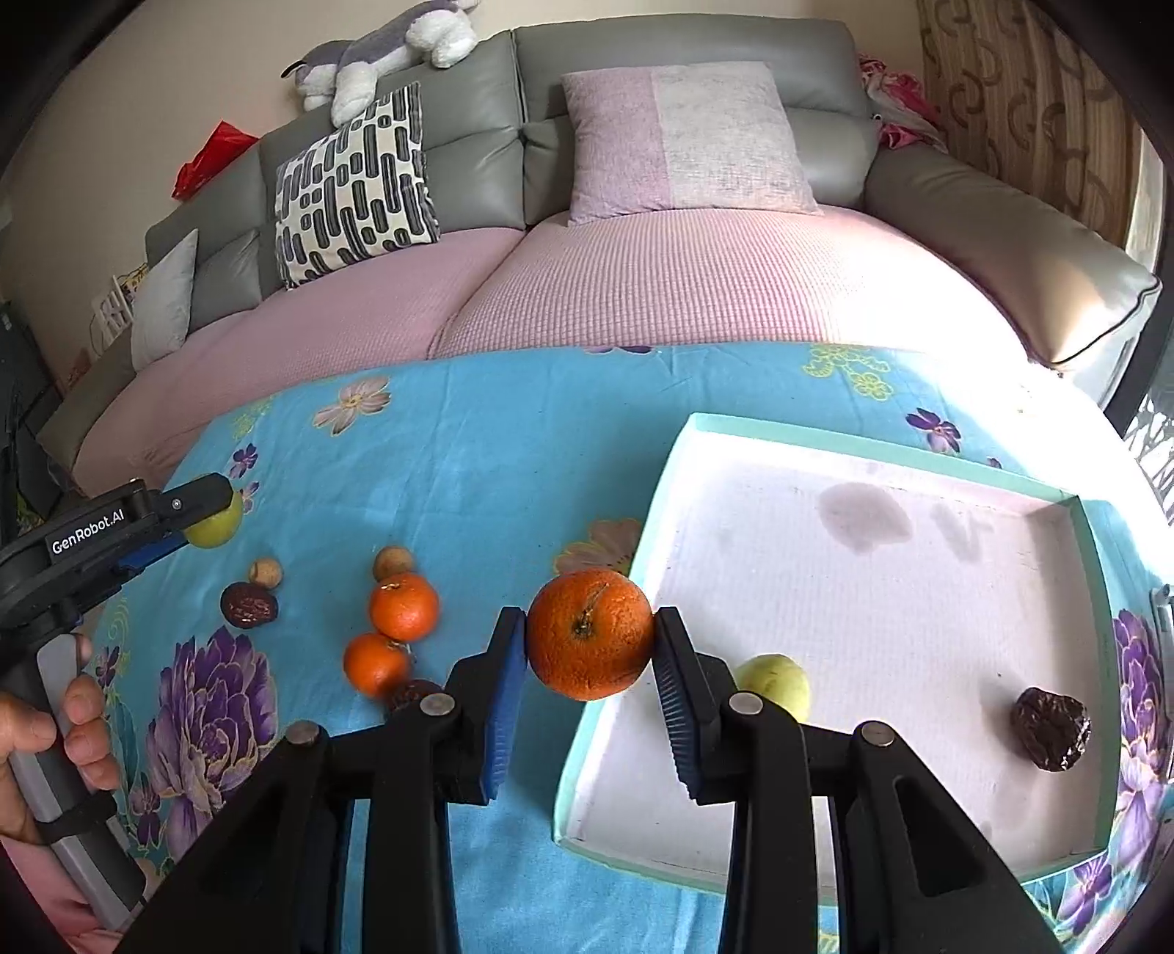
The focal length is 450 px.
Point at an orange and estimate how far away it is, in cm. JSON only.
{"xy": [588, 624], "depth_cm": 10.8}
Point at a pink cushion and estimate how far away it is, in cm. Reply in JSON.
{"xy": [376, 312], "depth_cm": 53.8}
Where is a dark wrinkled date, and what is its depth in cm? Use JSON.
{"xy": [246, 604], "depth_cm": 23.0}
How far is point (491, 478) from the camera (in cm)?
29.3
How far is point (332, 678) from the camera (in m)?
0.214
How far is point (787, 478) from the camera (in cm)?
24.8
